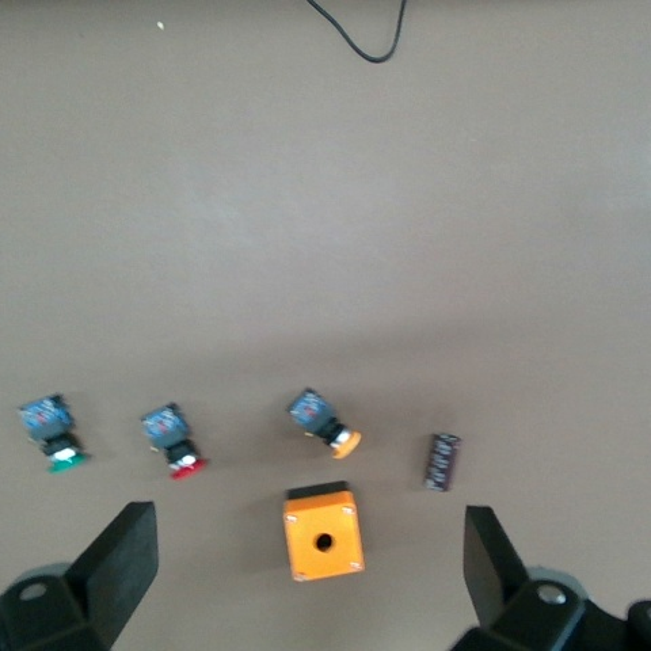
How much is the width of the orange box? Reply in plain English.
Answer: The orange box: about 7.6 centimeters.
